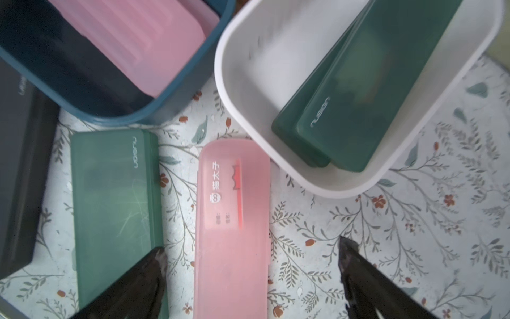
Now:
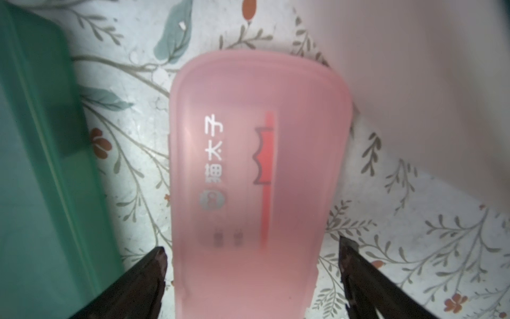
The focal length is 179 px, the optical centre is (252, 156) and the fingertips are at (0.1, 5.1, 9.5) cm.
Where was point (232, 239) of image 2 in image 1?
[225, 218]
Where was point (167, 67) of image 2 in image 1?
[196, 145]
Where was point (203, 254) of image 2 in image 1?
[211, 228]
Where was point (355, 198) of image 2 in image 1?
[288, 199]
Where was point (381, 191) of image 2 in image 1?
[300, 194]
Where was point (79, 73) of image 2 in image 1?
[160, 150]
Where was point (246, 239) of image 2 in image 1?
[231, 218]
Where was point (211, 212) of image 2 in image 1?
[215, 204]
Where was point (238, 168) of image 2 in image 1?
[226, 182]
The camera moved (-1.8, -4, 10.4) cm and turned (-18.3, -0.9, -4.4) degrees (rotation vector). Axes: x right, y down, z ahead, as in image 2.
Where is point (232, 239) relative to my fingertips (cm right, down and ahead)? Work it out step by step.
In image 1: (225, 218)
Lens distortion: small
With the camera's turn undone = (225, 218) rotated by (18.3, 0.9, 4.4) degrees = (227, 157)
Disparity in y = 157 - 239 = -82 px
Pixels from centre = 157 - 156 = 1 px
Depth = (focal length * move down - pixels from centre * move ahead) / disparity = (179 * (-4) - 1 * 10.4) / (-82) = (-716 - 10.4) / (-82) = -726.4 / (-82) = 8.9 cm
Right of the camera: about -1.0 cm
Down from the camera: about 3.8 cm
From the fingertips = (right, down, depth) - fingertips = (-1.0, 3.8, 8.9) - (0.1, 5.1, 9.5) = (-1.1, -1.3, -0.6) cm
Would the fingertips close on that exact spot? maybe
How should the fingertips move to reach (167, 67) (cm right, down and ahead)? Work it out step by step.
In image 1: (196, 145)
Lens distortion: small
With the camera's turn undone = (196, 145) rotated by (18.3, 0.9, 4.4) degrees = (198, 80)
Disparity in x = 198 - 167 = 31 px
Pixels from centre = 198 - 252 = -54 px
Depth = (focal length * move right - pixels from centre * move ahead) / disparity = (179 * (-1.8) - (-54) * 10.4) / 31 = (-322.2 - (-561.6)) / 31 = 239.4 / 31 = 7.7 cm
Right of the camera: about -3.7 cm
Down from the camera: about -3.6 cm
From the fingertips = (right, down, depth) - fingertips = (-3.7, -3.6, 7.7) - (0.1, 5.1, 9.5) = (-3.8, -8.7, -1.8) cm
Would the fingertips close on that exact spot? no
